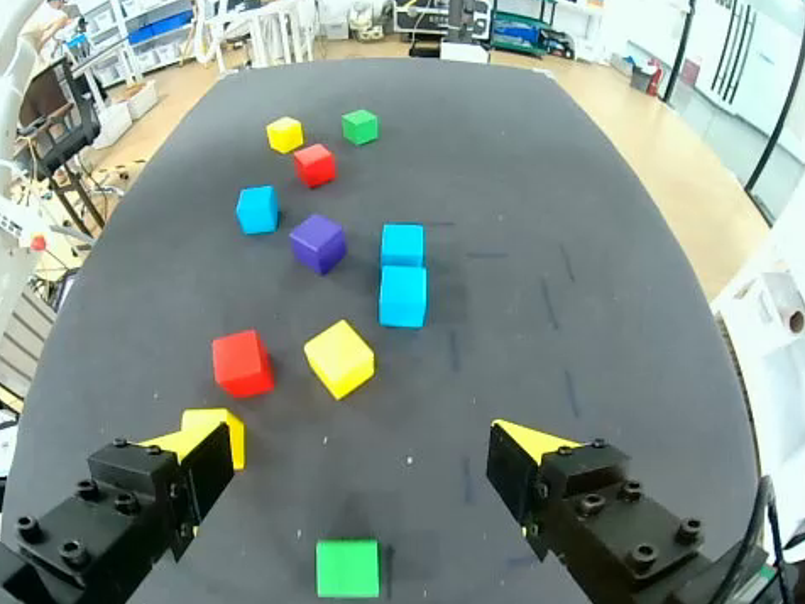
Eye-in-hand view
Starting above the blue cube at 405,291, does the gripper need to move left in the image to reach the red cube at 239,356?
yes

Sweeping your gaze up the frame from its lower edge, which would you notice first, the purple cube at 318,241 or the yellow cube at 337,354?
the yellow cube

With pixel x growing to the right, is the x of the red cube at 239,356 minus the x of the blue cube at 405,291 negative or positive?
negative

Suppose both were swapped for identical balls at the same spots. Which ball would appear larger, the purple cube at 318,241 or the green cube at 349,565?
the green cube

